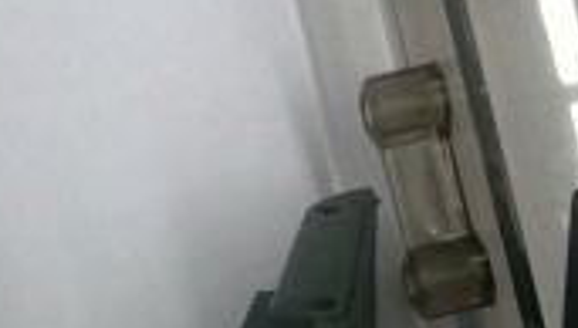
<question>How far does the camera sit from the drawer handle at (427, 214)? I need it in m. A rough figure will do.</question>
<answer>0.09 meters</answer>
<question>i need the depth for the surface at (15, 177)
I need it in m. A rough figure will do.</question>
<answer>0.11 meters</answer>
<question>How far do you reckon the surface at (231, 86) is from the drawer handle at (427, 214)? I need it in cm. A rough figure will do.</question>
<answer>4 centimeters</answer>
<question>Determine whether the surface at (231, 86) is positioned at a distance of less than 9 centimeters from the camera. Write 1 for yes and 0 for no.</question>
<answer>0</answer>
